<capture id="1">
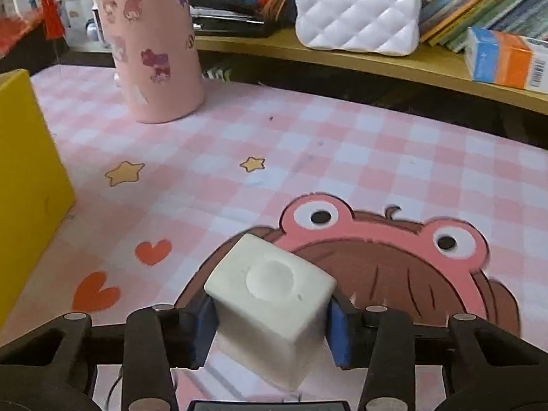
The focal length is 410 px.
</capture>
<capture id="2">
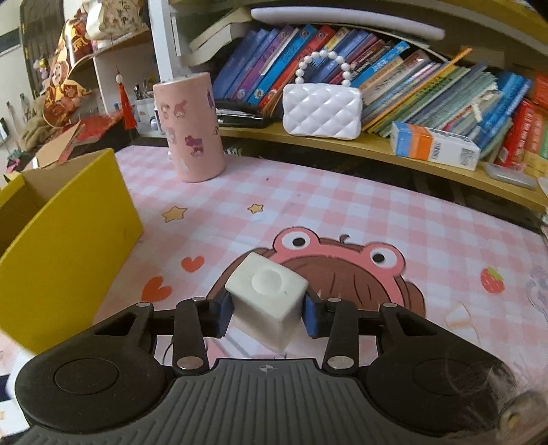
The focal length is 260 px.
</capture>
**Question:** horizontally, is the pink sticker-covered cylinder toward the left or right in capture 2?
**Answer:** Left

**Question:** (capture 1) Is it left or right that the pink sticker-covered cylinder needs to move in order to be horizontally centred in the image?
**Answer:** Right

